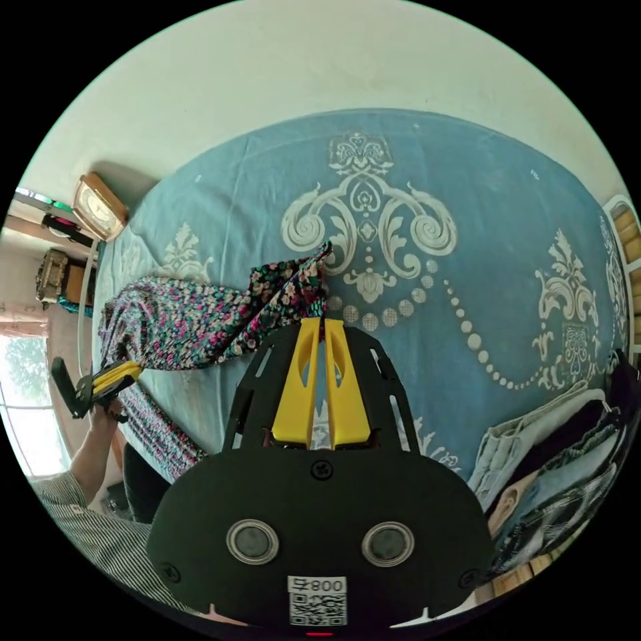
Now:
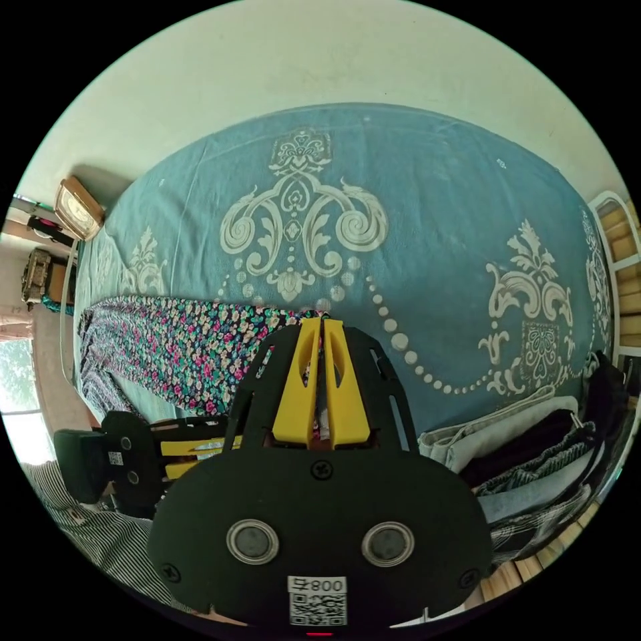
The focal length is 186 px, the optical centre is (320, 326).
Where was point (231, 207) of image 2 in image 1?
[292, 204]
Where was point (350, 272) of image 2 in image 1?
[429, 275]
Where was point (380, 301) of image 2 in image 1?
[457, 303]
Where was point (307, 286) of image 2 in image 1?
[389, 287]
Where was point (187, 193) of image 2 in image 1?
[234, 188]
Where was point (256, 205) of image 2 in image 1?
[321, 203]
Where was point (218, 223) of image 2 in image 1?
[277, 219]
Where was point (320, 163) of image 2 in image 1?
[384, 166]
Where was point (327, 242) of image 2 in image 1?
[404, 244]
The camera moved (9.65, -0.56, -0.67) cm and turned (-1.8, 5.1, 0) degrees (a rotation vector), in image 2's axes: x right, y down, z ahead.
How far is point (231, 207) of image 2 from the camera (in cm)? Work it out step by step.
Same point in image 1: (292, 204)
Lens distortion: too large to triangulate
Estimated depth ≈ 30.2 cm
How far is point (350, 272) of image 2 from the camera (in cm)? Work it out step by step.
Same point in image 1: (429, 275)
Lens distortion: too large to triangulate
Estimated depth ≈ 26.3 cm
